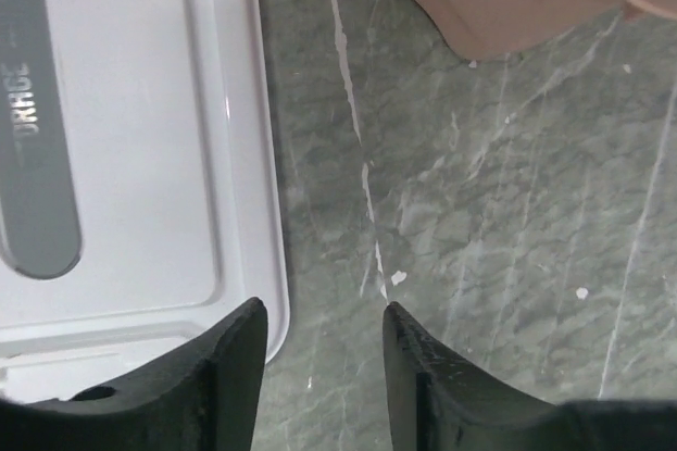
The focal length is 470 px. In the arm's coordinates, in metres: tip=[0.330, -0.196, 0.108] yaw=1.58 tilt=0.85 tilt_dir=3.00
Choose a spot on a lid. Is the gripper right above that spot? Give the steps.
Lid: at (84, 217)
Spot straight below the gripper: (299, 276)
Error right in the picture ≈ -0.101 m
Error up in the picture ≈ 0.029 m
Picture right, in the arm's axes = (cos(yaw), sin(yaw)) = (cos(1.58), sin(1.58)) = (-0.009, 1.000)
Picture up, in the arm's axes = (-sin(yaw), cos(yaw)) = (-1.000, -0.009)
Move = error right * picture right + error up * picture up = -0.101 * (-0.009, 1.000) + 0.029 * (-1.000, -0.009) = (-0.028, -0.101) m
Target = tip + move = (0.330, -0.196) + (-0.028, -0.101) = (0.302, -0.297) m
Length of the move = sqrt((-0.028)^2 + (-0.101)^2) = 0.105 m
Lined up (within 0.02 m)? 0.105 >= 0.02, so no
